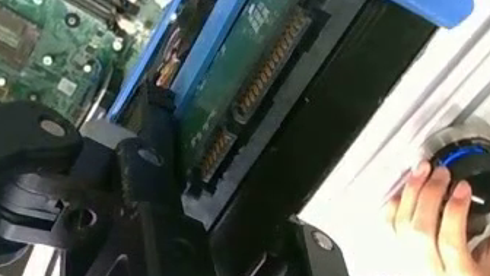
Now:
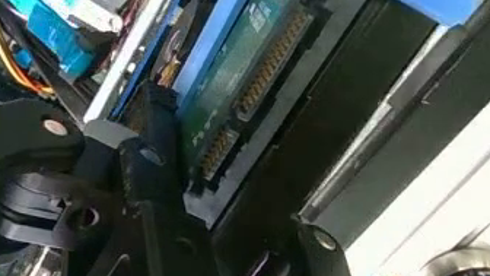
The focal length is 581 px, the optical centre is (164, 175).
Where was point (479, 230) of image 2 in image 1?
[472, 107]
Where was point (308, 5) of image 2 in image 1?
moved
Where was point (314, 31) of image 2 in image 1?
moved
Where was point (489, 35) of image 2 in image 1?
out of view
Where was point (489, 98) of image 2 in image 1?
out of view
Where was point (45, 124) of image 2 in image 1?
on the gripper
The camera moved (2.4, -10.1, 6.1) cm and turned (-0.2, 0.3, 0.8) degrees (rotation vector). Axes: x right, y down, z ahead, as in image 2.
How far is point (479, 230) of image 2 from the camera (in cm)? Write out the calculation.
Match in image 1: (472, 107)
Lens distortion: small
Without the rotation = (472, 107) rotated by (0.2, -0.3, -0.8) degrees = (467, 101)
Parallax in y = 101 - 230 = -129 px
Pixels from centre = 101 - 175 = -74 px
Depth = (focal length · move down - pixels from centre · move ahead) / parallax = (581 · (-10.1) - (-74) · 6.1) / (-129) = (-5868.1 - (-451.4)) / (-129) = -5416.7 / (-129) = 42.0 cm
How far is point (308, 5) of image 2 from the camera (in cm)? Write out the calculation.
Match in image 1: it moved, so can't triangulate
Estimated depth ≈ 11.1 cm
